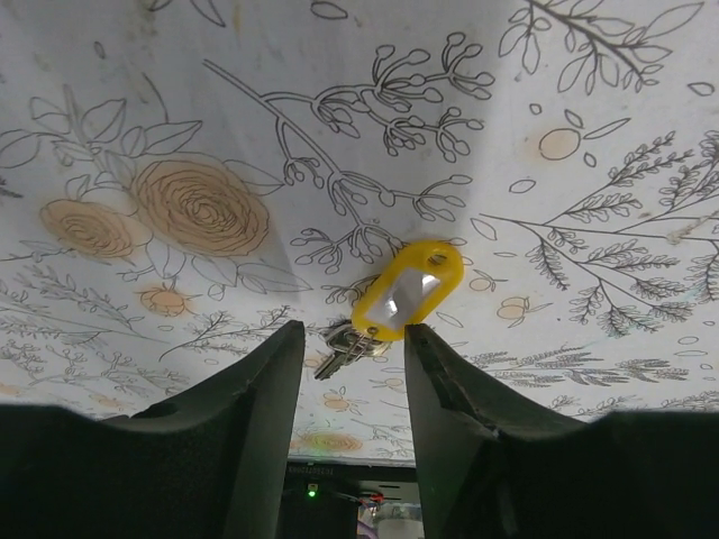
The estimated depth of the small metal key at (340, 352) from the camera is 18cm.
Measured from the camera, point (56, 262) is 15cm away.
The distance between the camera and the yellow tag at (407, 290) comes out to 14cm.
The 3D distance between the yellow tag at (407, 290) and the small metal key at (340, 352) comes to 5cm.
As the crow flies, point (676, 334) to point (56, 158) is 21cm.
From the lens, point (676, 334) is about 16cm away.
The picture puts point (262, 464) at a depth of 9cm.
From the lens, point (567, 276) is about 14cm away.
